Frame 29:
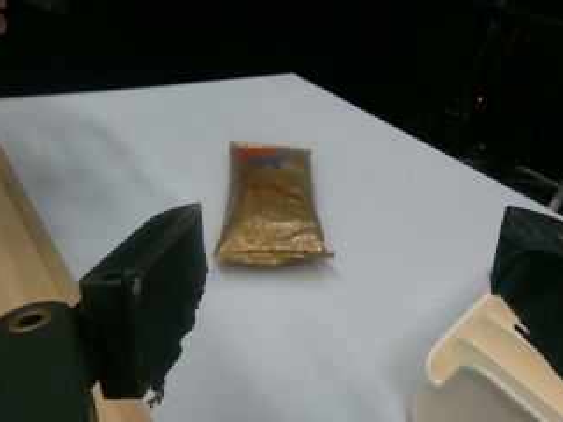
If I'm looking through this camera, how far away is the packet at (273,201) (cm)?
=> 35.0
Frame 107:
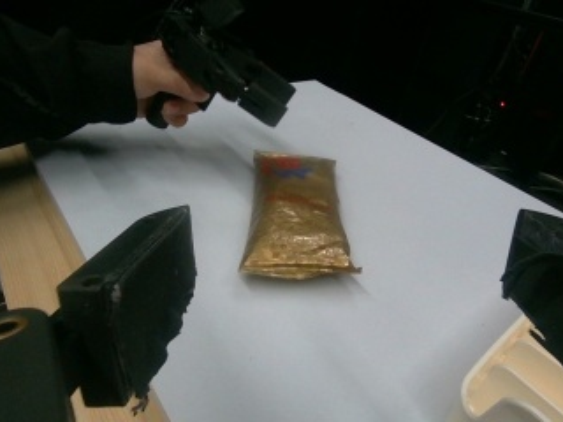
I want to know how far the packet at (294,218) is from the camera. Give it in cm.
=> 33.8
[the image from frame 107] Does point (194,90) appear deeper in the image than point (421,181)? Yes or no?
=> no
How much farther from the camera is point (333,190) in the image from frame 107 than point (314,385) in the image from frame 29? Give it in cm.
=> 15.0
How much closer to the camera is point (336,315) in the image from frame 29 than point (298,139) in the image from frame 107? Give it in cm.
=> 24.0
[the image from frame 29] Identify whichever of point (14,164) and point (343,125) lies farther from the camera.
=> point (343,125)
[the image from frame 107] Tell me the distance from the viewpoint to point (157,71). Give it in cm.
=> 36.6
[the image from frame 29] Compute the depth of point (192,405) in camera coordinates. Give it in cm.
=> 22.5
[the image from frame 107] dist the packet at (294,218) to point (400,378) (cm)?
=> 15.3
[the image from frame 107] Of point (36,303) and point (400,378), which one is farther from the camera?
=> point (36,303)
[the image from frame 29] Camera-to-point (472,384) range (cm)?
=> 16.6
